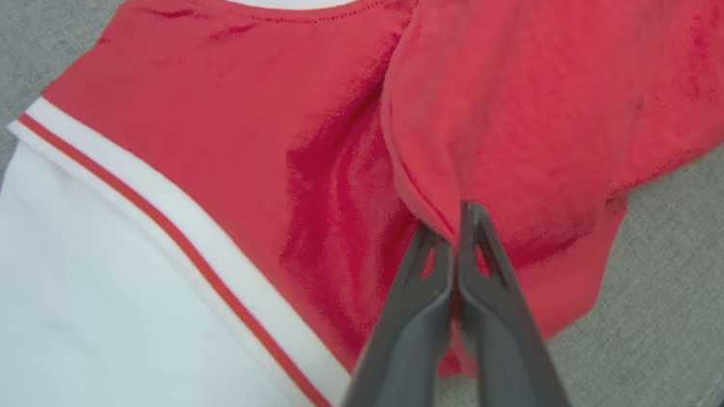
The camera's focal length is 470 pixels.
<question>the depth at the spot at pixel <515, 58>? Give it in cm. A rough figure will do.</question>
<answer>~13 cm</answer>
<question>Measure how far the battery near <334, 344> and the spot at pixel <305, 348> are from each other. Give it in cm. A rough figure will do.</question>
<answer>battery not found</answer>
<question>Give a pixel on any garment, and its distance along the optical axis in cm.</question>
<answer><593, 47>, 13 cm</answer>
